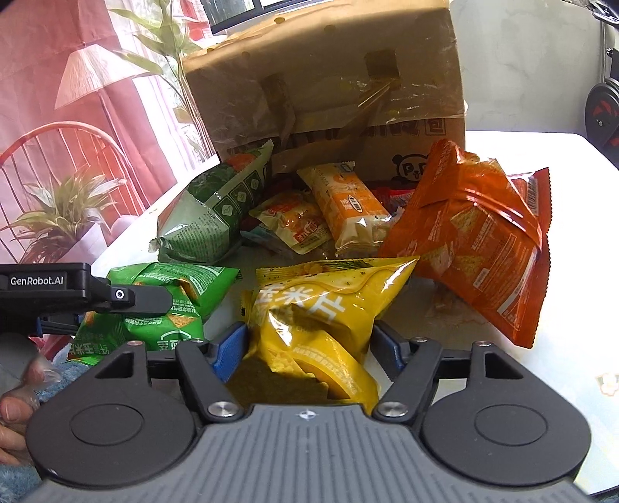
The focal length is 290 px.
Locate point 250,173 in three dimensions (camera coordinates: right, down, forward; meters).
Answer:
(-0.058, -0.082, 0.274)

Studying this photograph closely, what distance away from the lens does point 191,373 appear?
70 mm

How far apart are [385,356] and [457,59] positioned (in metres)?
0.248

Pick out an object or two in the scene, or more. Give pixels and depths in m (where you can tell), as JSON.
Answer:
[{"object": "red curtain", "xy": [58, 116]}, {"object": "orange chip bag", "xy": [480, 240], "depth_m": 0.154}, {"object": "pale green cracker bag", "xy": [209, 217], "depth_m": 0.249}, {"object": "yellow chip bag", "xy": [325, 321], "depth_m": 0.114}]

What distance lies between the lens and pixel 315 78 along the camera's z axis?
0.240m

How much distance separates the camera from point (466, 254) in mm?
160

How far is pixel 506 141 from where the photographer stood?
39.7 centimetres

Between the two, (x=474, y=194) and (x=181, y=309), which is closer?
(x=474, y=194)

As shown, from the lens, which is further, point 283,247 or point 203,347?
point 283,247

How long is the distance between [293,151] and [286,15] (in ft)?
0.483

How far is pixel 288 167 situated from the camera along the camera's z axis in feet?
0.937

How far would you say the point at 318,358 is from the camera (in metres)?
0.104

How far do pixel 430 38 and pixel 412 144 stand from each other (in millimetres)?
111

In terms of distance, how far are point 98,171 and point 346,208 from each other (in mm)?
564

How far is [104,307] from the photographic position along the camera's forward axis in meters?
0.133

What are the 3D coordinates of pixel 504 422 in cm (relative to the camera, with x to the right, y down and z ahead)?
(4.2, 3.6, 4.4)

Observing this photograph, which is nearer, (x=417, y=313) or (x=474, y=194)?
(x=474, y=194)

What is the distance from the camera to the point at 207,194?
0.837ft
